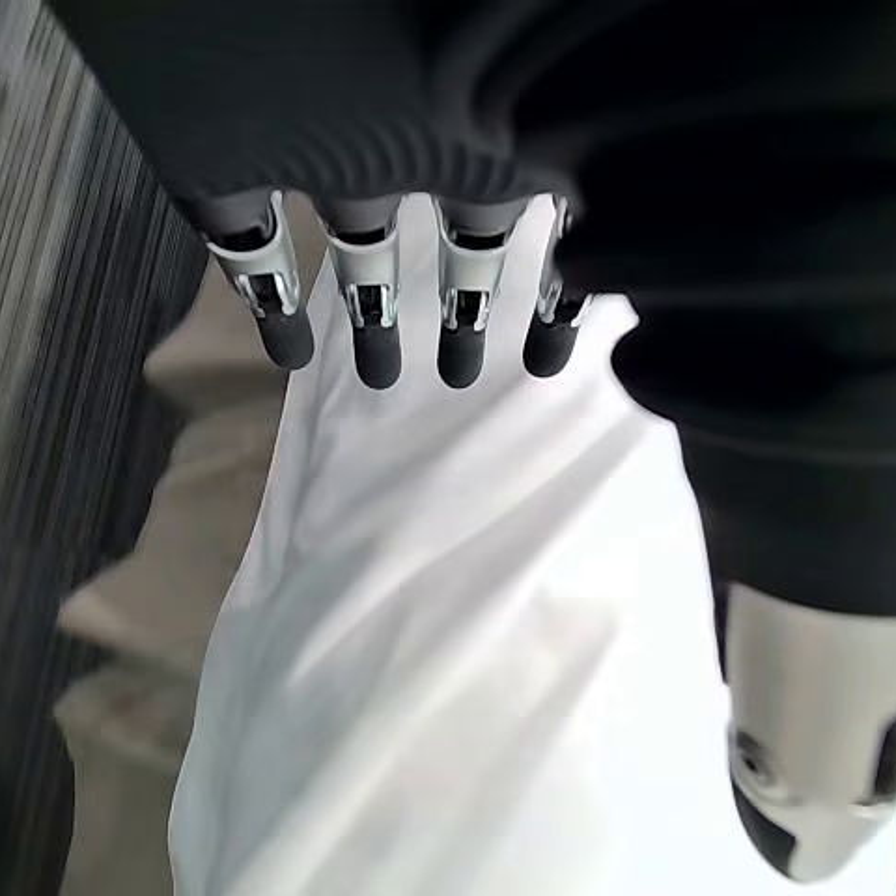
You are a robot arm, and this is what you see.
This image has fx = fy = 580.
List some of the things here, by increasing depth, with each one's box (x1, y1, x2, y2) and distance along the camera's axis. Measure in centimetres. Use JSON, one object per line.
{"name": "beige fabric", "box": [56, 663, 196, 896], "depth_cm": 43.1}
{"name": "beige fabric", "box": [60, 396, 282, 679], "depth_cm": 43.8}

